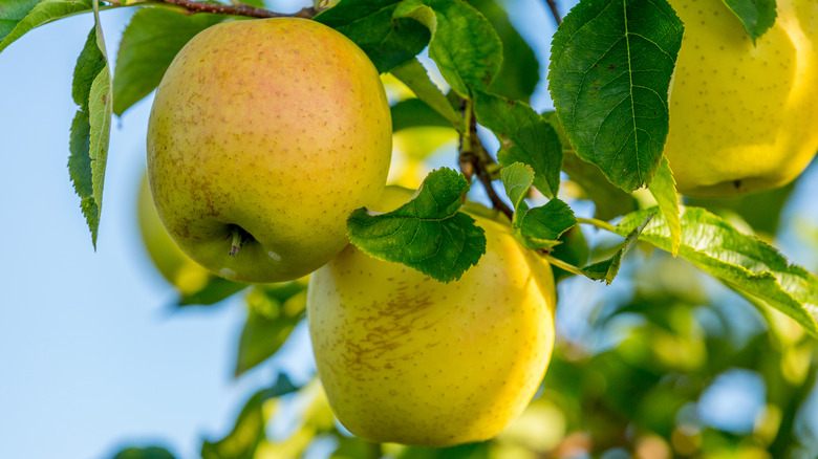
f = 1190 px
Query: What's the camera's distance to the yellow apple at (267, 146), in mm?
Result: 343 mm
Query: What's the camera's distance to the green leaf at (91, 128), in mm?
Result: 344 mm
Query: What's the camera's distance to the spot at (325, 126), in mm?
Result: 353 mm
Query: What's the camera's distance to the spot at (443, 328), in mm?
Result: 394 mm
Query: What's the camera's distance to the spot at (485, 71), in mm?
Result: 401 mm
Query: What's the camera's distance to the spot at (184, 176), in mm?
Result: 348 mm
